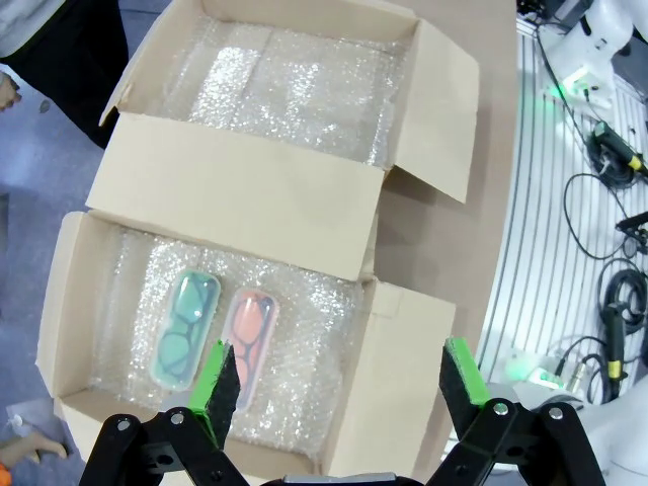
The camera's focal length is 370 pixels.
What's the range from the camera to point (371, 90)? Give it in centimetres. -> around 51.9 centimetres
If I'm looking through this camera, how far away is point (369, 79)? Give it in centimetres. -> around 52.2 centimetres
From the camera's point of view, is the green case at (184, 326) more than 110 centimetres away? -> no
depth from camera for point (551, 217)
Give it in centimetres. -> around 66.4 centimetres
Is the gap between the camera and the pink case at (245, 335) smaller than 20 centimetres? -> no
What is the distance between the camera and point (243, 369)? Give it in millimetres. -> around 457 millimetres
